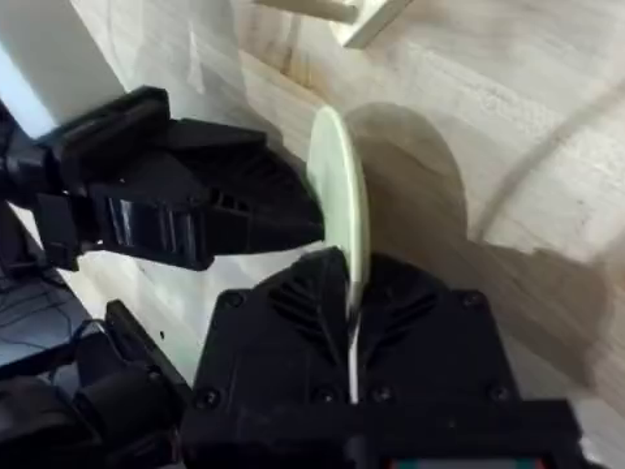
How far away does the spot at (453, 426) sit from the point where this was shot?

10.0 centimeters

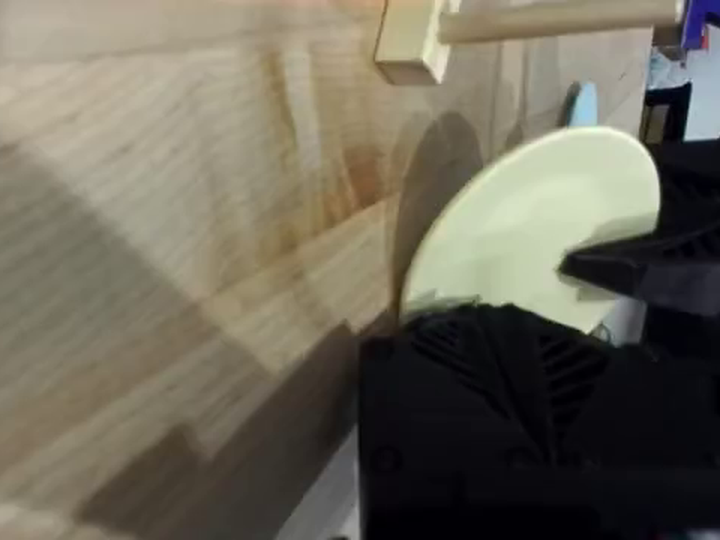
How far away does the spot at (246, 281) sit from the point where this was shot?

11.8 centimeters

